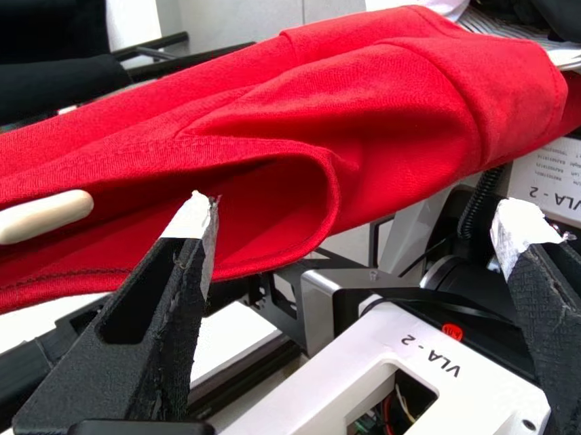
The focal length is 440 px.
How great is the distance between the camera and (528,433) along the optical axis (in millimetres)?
328

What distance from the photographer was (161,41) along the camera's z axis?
4.738 ft

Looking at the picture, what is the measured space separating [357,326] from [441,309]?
0.085m

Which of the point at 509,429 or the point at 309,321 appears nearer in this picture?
the point at 509,429

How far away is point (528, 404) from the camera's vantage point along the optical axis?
330 mm

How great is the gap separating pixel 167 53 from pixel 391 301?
4.145 feet

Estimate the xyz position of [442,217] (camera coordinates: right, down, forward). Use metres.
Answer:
(0.219, 0.000, 0.612)

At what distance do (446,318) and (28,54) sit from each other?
57.5 cm

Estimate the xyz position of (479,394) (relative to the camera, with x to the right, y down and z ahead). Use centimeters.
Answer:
(15.4, 14.4, 34.1)

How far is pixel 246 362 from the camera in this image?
1322 mm

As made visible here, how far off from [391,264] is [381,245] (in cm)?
7.2

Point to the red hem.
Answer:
(292, 205)

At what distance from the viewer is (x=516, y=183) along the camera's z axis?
50.1 cm

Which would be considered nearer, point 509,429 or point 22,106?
point 509,429

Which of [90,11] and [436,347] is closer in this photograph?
[436,347]

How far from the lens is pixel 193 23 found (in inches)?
56.27

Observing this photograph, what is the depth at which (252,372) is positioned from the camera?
132.4cm

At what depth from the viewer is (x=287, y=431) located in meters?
0.335
